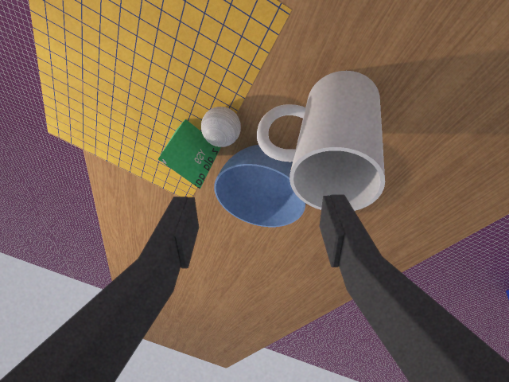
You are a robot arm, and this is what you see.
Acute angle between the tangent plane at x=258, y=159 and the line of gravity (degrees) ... 4
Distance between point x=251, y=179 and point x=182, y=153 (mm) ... 102
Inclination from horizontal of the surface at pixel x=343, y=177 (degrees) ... 90
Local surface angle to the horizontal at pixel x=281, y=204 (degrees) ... 71
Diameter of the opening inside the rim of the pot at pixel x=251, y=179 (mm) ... 106
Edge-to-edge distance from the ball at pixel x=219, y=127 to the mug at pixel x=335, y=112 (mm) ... 45
